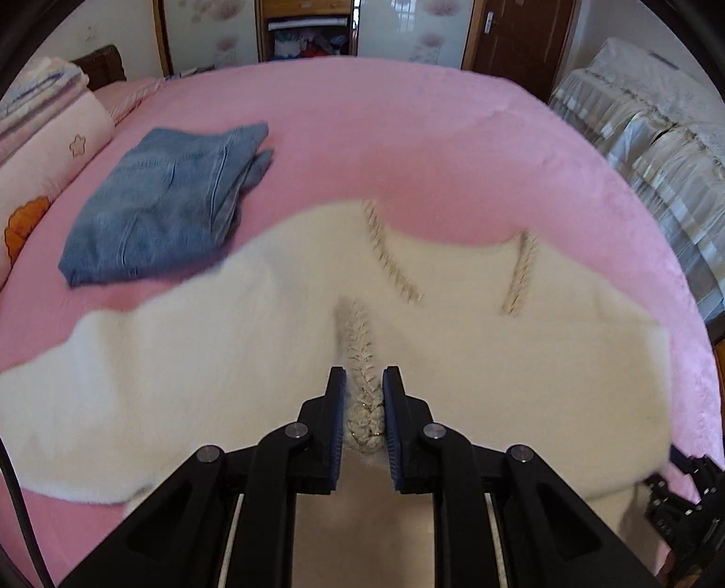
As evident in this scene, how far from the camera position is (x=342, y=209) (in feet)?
0.821

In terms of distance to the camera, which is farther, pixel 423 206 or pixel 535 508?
pixel 423 206

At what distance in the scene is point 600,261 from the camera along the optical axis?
290 millimetres

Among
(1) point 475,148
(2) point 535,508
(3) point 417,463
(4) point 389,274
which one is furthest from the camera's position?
(1) point 475,148

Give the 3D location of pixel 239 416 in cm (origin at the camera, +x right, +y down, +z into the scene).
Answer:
(-8.5, 8.5, 17.4)

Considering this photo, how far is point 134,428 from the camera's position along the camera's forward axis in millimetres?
153

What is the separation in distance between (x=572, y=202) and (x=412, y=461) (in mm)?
489

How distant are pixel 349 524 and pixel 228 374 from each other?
13.6 cm

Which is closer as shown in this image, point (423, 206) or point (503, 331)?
point (503, 331)

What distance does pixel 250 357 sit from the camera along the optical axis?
0.650ft

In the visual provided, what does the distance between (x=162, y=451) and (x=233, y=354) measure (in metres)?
0.099

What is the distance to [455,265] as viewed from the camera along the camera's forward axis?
260 millimetres

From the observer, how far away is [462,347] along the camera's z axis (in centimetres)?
21.1

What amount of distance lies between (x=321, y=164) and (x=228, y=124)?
0.975 feet

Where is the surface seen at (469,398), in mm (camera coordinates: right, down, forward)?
(77, 75, 187)

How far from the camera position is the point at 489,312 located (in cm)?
23.3

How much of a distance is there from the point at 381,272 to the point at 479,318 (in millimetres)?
93

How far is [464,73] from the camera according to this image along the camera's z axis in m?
0.908

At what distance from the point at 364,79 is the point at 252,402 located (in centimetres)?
86.9

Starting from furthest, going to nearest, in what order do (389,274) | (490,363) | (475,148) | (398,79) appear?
(398,79), (475,148), (389,274), (490,363)

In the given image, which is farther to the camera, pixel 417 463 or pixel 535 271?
pixel 535 271

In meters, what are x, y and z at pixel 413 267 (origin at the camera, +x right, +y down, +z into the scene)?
(0.046, -0.024, 0.253)

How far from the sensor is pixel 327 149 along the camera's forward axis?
38.6cm
